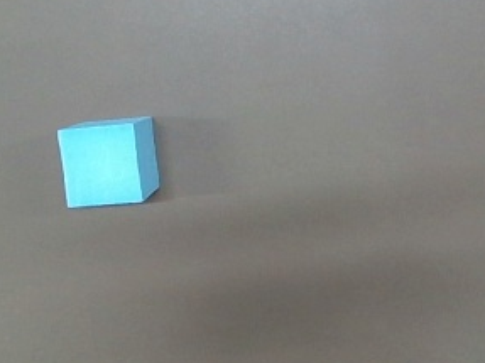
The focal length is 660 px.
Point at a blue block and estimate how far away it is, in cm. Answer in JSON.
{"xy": [108, 156], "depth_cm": 50.1}
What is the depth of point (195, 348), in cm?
58.3
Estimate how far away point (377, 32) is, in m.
0.532
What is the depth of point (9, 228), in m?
0.567
